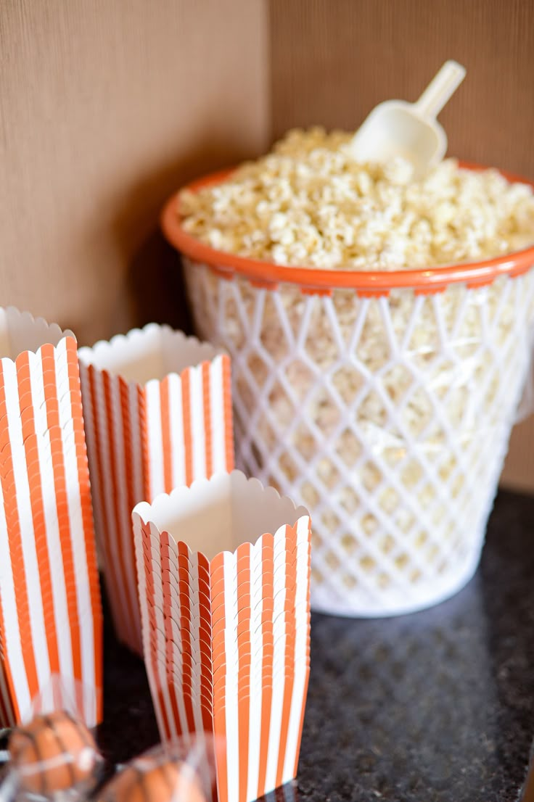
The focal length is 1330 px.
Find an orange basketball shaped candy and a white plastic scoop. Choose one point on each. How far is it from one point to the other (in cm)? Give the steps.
Orange basketball shaped candy: pixel (53, 753), depth ≈ 68.8 cm
White plastic scoop: pixel (410, 125), depth ≈ 93.6 cm
Difference across the image ≈ 43.2 cm
Depth difference = 93.6 - 68.8 = 24.8 cm
Straight-line distance = √(difference across the image² + depth difference²) = √(43.2² + 24.8²) = 49.8 cm
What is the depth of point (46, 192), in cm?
86.8
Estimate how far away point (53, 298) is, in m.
0.89
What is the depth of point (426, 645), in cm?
93.7
